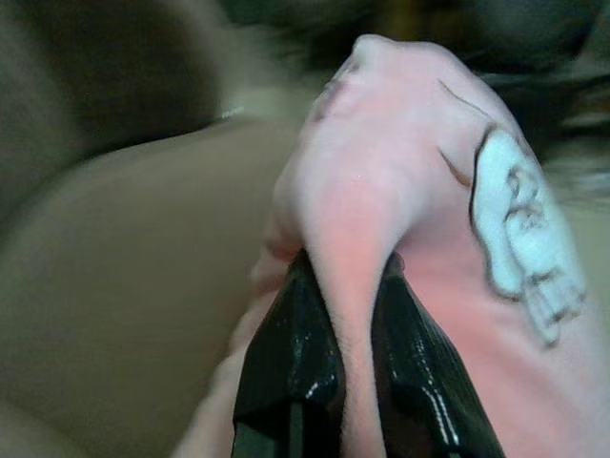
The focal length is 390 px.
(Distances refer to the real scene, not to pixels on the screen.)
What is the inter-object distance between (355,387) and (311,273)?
2.2cm

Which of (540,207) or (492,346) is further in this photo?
(540,207)

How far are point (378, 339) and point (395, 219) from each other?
0.105ft

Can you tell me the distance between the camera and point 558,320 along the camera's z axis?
0.439 ft

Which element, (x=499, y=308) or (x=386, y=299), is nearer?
(x=386, y=299)

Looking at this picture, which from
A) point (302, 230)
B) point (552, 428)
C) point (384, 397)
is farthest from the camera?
point (552, 428)

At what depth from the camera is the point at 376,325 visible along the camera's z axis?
2.59 inches

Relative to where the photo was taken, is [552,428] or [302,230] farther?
[552,428]

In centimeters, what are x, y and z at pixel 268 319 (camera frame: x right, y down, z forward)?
(-0.7, 1.6, 6.8)

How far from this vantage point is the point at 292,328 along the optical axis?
0.208ft

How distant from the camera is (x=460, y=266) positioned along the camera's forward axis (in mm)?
121

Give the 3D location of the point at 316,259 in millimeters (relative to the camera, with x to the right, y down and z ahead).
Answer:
(2, 6, 75)

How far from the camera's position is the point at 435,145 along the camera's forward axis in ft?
0.401

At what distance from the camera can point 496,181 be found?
13.0 centimetres

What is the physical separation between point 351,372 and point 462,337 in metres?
0.063

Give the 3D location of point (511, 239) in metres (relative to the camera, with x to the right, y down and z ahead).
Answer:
(0.069, 0.004, 0.132)

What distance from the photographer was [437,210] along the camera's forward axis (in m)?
0.114

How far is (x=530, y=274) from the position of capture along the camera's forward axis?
13.3 centimetres

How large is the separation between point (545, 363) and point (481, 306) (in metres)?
0.028

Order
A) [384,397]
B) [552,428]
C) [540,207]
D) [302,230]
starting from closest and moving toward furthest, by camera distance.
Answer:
[384,397], [302,230], [552,428], [540,207]

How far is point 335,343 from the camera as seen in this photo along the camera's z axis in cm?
6.4
